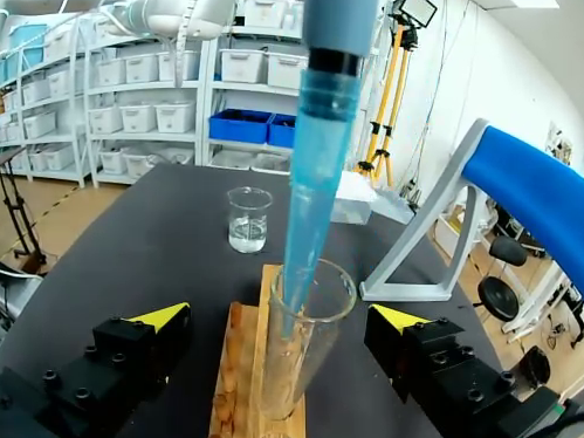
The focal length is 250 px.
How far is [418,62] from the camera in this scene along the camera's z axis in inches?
70.50

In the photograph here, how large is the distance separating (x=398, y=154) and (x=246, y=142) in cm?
154.9

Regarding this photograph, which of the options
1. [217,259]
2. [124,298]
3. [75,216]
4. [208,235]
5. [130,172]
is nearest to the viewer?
[124,298]

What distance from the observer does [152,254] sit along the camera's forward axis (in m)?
0.329

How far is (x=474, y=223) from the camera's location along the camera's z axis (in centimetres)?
26.2

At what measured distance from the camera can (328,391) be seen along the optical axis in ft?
0.676

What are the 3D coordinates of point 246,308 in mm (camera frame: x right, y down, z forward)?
(-52, 102, 266)

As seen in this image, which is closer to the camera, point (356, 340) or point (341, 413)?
point (341, 413)

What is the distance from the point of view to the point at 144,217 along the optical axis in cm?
40.2

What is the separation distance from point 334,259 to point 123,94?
260.6cm

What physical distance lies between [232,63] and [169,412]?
1.727m

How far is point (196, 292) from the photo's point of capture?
291mm

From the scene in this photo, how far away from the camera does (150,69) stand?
1.406m

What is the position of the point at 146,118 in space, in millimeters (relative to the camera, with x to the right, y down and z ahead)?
(-1133, -795, 1587)

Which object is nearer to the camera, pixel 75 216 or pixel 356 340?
pixel 356 340

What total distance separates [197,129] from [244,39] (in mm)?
876

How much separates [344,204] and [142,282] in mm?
375

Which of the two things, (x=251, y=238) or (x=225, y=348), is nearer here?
(x=225, y=348)

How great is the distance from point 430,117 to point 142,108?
2.550m

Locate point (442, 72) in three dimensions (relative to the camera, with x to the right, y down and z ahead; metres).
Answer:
(1.544, -1.479, 1.823)

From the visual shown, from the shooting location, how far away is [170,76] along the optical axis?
1.454m

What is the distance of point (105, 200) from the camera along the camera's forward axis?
5.558 ft

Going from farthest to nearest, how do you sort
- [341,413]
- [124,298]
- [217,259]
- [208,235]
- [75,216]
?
1. [75,216]
2. [208,235]
3. [217,259]
4. [124,298]
5. [341,413]
